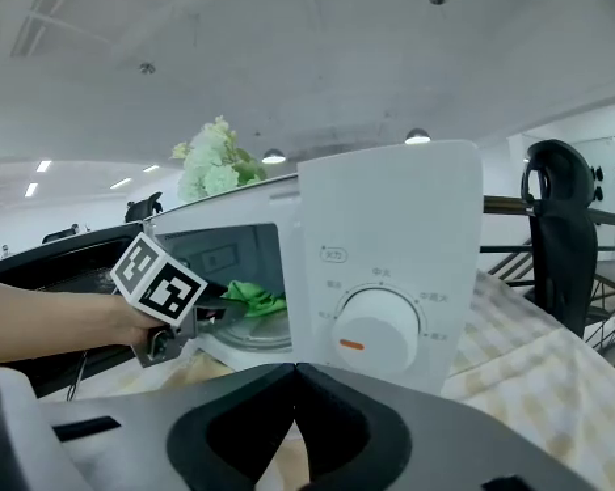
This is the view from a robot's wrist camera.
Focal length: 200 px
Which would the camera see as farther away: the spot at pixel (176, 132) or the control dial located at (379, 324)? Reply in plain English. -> The spot at pixel (176, 132) lies farther out.
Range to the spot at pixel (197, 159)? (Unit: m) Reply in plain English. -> Roughly 0.235 m from the viewpoint.
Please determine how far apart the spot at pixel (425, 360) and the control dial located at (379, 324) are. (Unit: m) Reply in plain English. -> It's about 0.038 m.
